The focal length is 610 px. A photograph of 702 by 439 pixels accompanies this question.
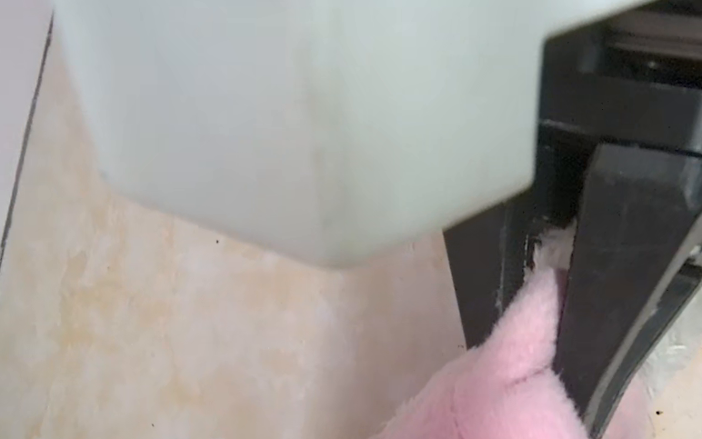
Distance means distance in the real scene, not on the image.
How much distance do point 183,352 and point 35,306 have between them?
183 mm

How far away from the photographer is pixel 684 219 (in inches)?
3.51

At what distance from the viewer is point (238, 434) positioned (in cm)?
40.9

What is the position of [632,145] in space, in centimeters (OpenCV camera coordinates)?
(4.6, -1.2, 9.4)

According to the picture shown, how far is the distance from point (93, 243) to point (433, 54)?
0.556m

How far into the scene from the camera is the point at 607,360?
0.104m

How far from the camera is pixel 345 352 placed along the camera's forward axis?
38.2cm

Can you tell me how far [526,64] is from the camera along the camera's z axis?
53mm

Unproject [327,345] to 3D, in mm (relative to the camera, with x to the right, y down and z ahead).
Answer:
(-12, 74, 390)

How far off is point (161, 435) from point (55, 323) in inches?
6.30

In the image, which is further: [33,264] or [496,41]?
[33,264]

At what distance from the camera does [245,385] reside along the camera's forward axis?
41.9 cm

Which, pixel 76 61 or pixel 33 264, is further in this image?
pixel 33 264

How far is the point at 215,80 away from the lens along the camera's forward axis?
47 mm

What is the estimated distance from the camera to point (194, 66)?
47 millimetres

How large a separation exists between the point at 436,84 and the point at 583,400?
0.276ft

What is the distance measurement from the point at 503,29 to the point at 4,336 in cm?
62.8

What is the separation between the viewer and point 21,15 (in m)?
0.728

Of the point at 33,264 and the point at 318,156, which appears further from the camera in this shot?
the point at 33,264

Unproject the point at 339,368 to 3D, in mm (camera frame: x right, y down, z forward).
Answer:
(-5, 86, 380)

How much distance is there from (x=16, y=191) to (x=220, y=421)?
36.1 cm
